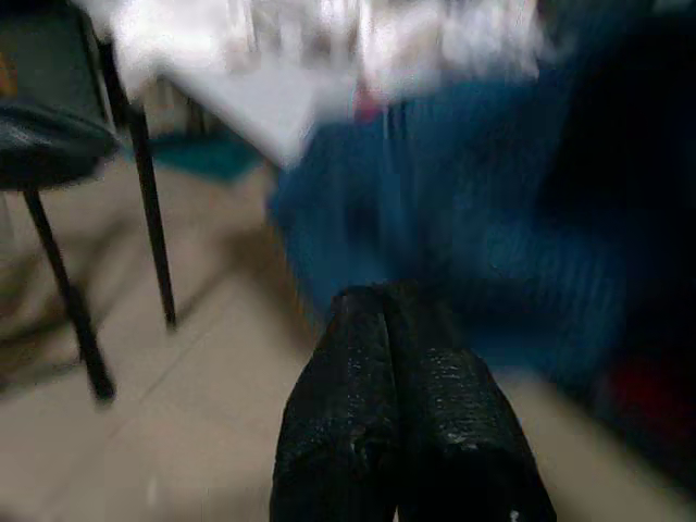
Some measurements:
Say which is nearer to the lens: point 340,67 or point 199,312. Point 340,67, I think.
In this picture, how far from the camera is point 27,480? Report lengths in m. Roughly 0.778 m from the viewpoint.
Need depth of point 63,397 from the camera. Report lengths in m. 0.881 m.
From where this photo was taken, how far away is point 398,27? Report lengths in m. That's 0.356 m.
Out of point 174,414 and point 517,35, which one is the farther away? Point 174,414 is further away.
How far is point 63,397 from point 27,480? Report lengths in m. My estimate is 0.152 m.
